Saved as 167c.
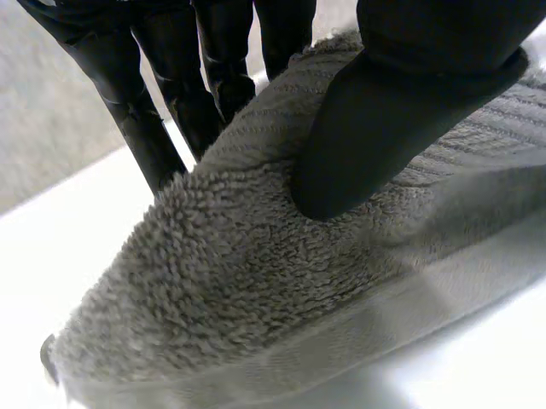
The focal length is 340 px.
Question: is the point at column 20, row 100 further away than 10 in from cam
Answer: yes

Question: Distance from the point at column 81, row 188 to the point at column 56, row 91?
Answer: Roughly 7.2 in in a straight line.

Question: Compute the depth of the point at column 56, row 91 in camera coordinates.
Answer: About 23.6 in from the camera.

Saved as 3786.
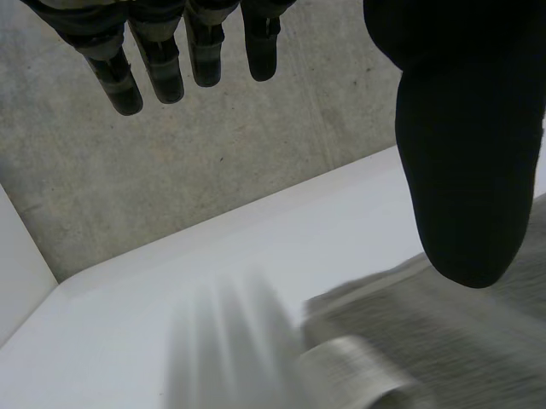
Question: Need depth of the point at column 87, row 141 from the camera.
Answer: Around 22.8 in.

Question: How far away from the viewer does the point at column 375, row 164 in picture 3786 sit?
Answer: 25.3 in, roughly.

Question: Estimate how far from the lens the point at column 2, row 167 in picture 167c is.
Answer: Somewhere near 23.3 in.

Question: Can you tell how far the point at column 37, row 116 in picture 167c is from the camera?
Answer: Estimated at 23.4 in.

